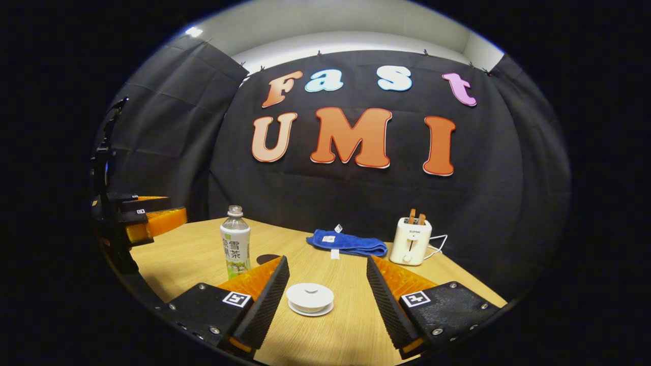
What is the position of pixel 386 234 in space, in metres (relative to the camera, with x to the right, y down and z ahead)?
(0.266, 0.239, 0.666)

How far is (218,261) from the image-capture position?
1.157 ft

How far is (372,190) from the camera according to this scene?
67.0cm

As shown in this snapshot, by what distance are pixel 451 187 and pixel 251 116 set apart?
47.66 inches

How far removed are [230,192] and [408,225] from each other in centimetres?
95.6

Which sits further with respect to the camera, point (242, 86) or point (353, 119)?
point (242, 86)

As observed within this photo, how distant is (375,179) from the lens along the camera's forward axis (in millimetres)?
663

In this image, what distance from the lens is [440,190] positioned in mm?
562

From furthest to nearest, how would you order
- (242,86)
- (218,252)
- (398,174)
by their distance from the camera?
(242,86)
(398,174)
(218,252)

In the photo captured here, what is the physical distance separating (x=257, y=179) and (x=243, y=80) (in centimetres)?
111.7

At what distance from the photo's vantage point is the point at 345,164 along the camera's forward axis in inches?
27.59

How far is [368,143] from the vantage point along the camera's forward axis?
2.175 feet

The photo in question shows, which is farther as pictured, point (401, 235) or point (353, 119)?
point (353, 119)

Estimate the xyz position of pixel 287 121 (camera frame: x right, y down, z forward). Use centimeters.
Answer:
(-21.5, -40.5, 79.8)

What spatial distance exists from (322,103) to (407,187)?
0.627 metres

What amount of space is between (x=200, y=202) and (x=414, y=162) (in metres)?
1.224

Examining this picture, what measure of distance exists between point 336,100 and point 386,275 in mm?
854

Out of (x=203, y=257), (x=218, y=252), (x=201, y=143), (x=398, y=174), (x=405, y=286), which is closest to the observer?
(x=405, y=286)

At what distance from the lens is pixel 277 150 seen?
2.630 feet

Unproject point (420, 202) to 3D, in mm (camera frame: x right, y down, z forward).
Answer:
(391, 69, 603)

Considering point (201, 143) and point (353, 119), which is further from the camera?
point (201, 143)

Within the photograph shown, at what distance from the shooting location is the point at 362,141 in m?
0.673

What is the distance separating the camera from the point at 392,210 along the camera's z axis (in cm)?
64.9
